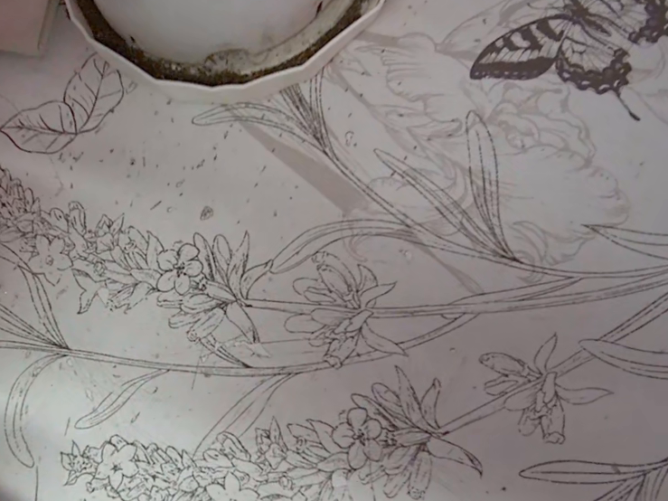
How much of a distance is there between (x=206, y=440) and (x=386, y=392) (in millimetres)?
76

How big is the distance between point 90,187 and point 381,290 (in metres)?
0.138

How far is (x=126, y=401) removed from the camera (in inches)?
9.78

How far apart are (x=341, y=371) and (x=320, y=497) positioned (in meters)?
0.049

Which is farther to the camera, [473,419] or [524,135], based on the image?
[524,135]

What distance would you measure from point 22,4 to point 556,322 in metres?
0.277

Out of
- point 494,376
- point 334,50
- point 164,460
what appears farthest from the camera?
point 334,50

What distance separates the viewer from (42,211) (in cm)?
26.8

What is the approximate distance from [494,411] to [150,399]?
0.457 ft

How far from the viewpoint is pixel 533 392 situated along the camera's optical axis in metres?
0.267

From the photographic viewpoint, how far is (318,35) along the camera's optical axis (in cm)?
29.7

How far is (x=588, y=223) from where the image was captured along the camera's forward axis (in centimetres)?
28.8

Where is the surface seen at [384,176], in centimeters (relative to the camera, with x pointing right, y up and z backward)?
(1.8, 2.8, -28.6)

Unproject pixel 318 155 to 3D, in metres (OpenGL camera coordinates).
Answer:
(-0.010, 0.038, -0.286)

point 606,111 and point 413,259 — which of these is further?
point 606,111

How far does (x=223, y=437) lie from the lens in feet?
0.816

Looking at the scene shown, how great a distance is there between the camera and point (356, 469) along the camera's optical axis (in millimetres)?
251

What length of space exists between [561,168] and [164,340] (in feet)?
0.583

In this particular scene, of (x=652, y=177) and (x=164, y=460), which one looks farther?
(x=652, y=177)

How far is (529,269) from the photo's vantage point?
280 millimetres

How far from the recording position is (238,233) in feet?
0.896

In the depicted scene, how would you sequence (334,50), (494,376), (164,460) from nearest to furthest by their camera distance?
(164,460) → (494,376) → (334,50)

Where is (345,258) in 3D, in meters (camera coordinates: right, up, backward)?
(0.002, -0.004, -0.275)
